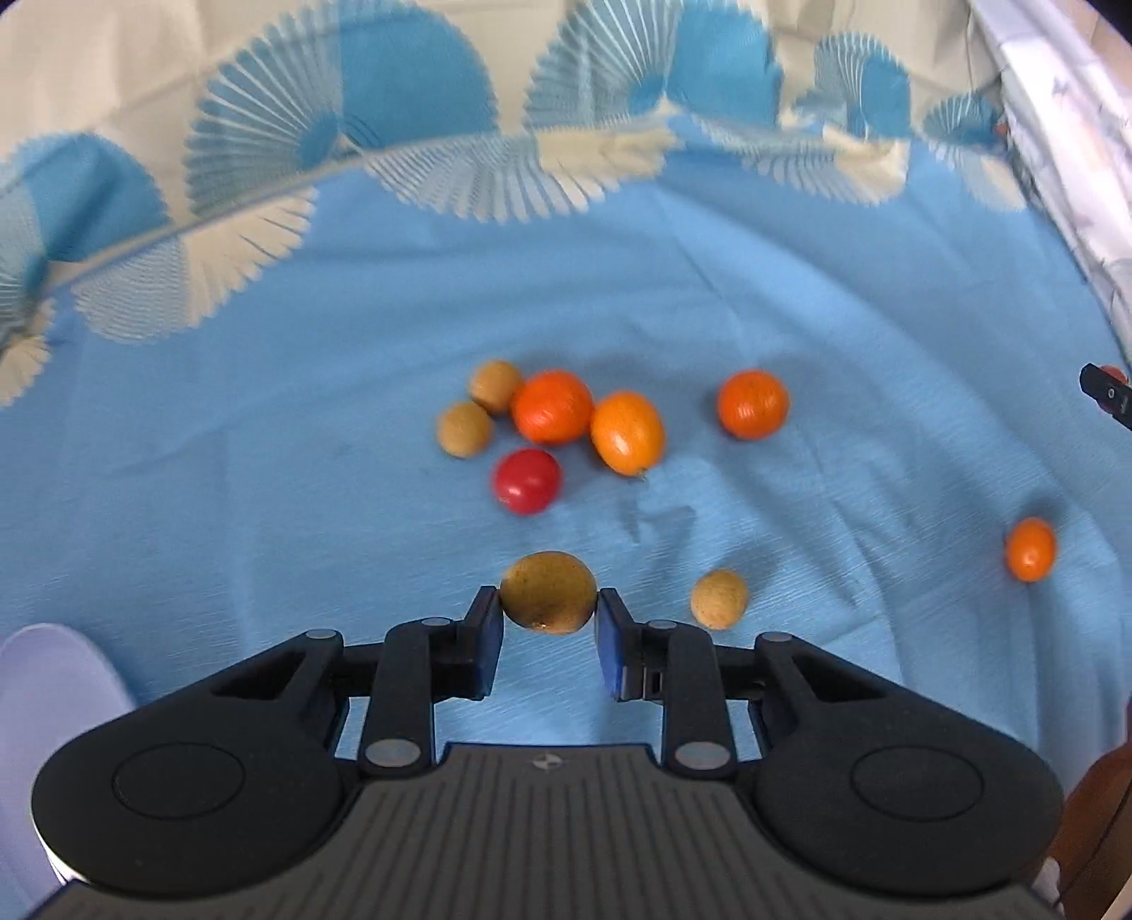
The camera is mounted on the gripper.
If the items were listed from top to bottom as they appear in the image, would the small orange fruit at (627, 429) come before the small yellow fruit at (548, 592)?
yes
If they were matching objects, which would take up fewer pixels in this wrist-camera shot, the small yellow fruit at (548, 592) or the small orange fruit at (627, 429)?
the small orange fruit
Scanning this photo from top to bottom, which of the small yellow fruit at (548, 592) or the small orange fruit at (627, 429) do you reach last?
the small yellow fruit
